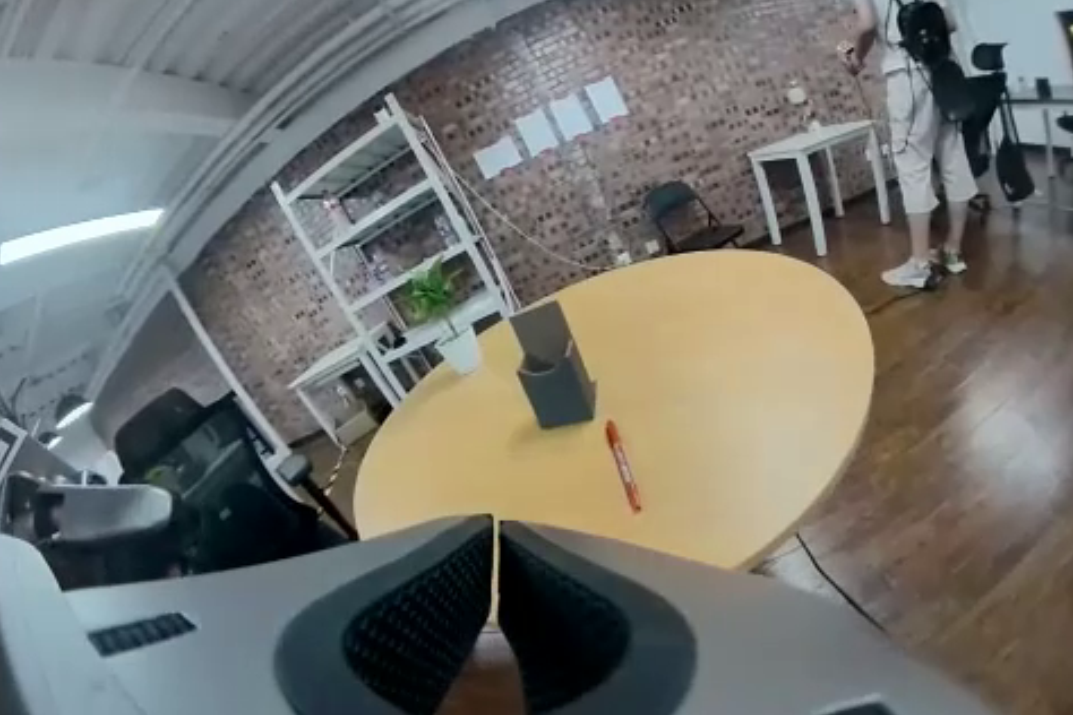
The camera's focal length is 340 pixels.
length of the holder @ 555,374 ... 178 millimeters
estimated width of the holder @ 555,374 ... 91 millimeters
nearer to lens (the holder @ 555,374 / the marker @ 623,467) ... the marker
